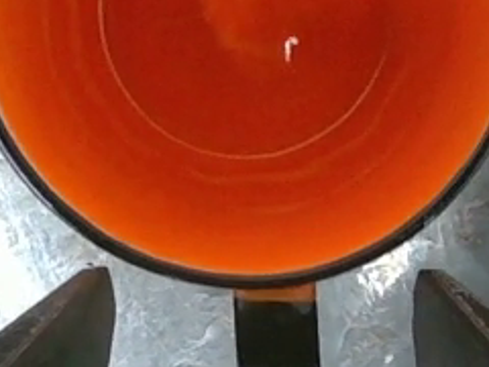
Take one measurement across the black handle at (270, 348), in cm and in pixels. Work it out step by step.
True span ≈ 1.5 cm
Endpoints: (236, 351), (319, 345)
Span in the image = √((319 - 236)² + (351 - 345)²) = 83 px
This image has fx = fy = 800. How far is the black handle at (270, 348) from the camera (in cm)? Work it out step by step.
Distance = focal length × true span / span in the image = 800 × 1.5 / 83 = 14.5 cm
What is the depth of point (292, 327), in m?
0.141
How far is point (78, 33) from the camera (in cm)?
16.7
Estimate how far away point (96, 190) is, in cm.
13.6
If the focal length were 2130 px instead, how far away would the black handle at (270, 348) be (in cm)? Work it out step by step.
Distance = focal length × true span / span in the image = 2130 × 1.5 / 83 = 38.5 cm
